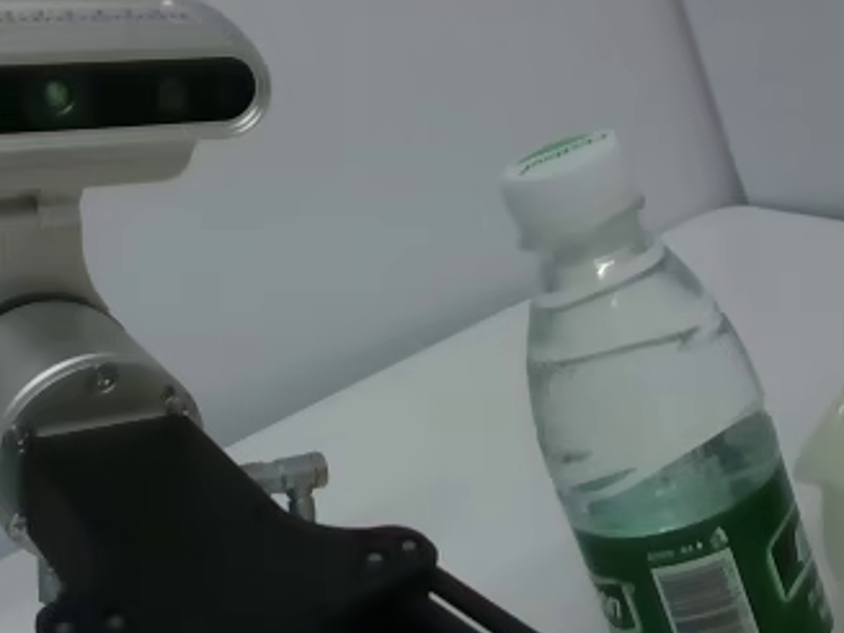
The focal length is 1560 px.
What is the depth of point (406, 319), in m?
0.88
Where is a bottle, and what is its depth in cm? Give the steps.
Pixel: (646, 399)
Edges: (558, 488), (770, 421)
Size in pixels = √((770 − 558)² + (488 − 421)²) = 222 px
Actual size ≈ 5.7 cm
Depth = focal length × actual size ÷ size in pixels = 1560 × 5.7 ÷ 222 = 40.1 cm
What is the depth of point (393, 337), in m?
0.89
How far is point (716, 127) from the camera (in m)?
0.89
